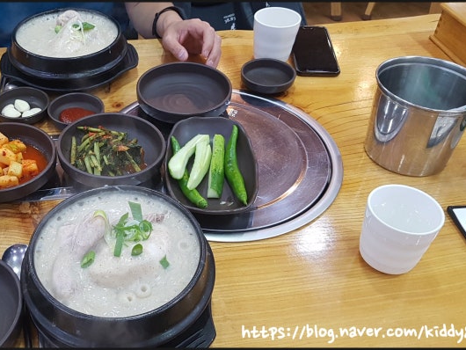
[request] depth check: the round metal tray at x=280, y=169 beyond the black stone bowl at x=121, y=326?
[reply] Yes
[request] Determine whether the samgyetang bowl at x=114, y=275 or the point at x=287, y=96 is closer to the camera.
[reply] Pretty sure it's the samgyetang bowl at x=114, y=275.
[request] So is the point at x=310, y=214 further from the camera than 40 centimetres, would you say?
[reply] Yes
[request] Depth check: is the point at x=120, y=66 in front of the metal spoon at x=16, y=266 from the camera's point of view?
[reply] No
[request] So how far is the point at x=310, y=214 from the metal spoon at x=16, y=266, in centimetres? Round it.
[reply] I'd say 35 centimetres.
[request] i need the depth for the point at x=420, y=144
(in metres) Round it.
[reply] Roughly 0.80 metres from the viewpoint.
